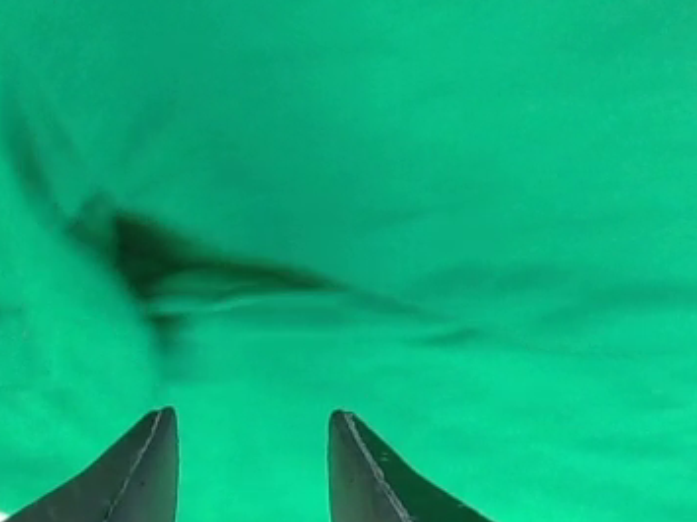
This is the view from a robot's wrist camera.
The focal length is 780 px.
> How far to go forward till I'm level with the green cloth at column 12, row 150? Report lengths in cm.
In the gripper's forward direction, the gap from the tips to the green cloth at column 12, row 150 measures 5.3 cm.
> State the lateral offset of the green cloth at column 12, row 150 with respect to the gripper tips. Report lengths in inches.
Measured left/right from the fingertips, the green cloth at column 12, row 150 sits 2.0 in to the left.
